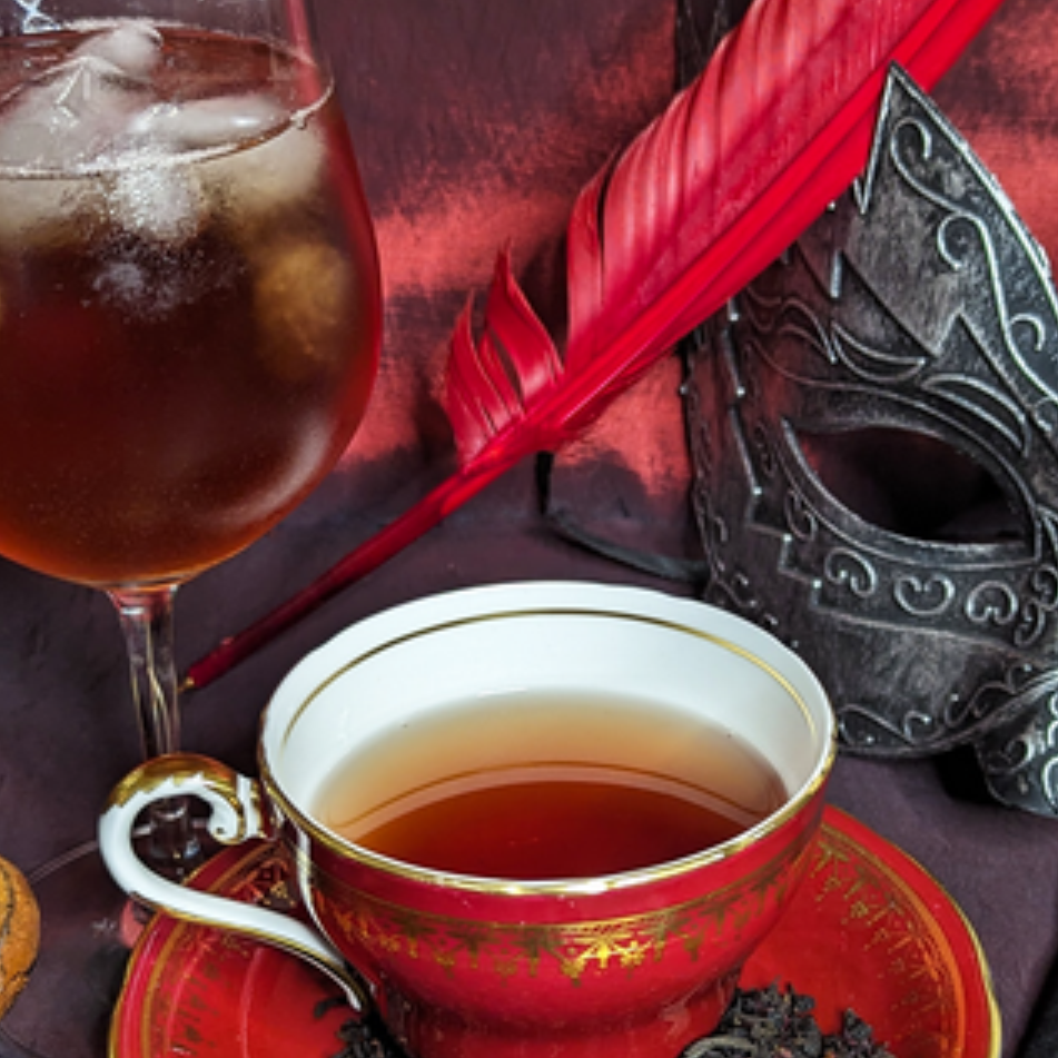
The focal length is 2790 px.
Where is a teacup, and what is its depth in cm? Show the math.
Location: (522, 822)
Edges: (108, 862), (822, 796)
Apparent span = sqrt((822 - 108)^2 + (862 - 796)^2) = 717 px
True span ≈ 12.1 cm
Depth = focal length * true span / apparent span = 2790 * 12.1 / 717 = 47.1 cm
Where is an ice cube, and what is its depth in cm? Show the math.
Location: (211, 125)
Edges: (138, 131), (285, 115)
Apparent span = sqrt((285 - 138)^2 + (131 - 115)^2) = 148 px
True span ≈ 2.4 cm
Depth = focal length * true span / apparent span = 2790 * 2.4 / 148 = 45.2 cm
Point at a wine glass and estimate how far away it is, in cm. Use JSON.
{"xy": [91, 188], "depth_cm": 43.6}
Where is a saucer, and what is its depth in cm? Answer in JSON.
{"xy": [298, 1016], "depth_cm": 48.0}
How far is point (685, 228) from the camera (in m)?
0.570
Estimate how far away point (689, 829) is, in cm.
47.3
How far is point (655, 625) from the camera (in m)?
0.491
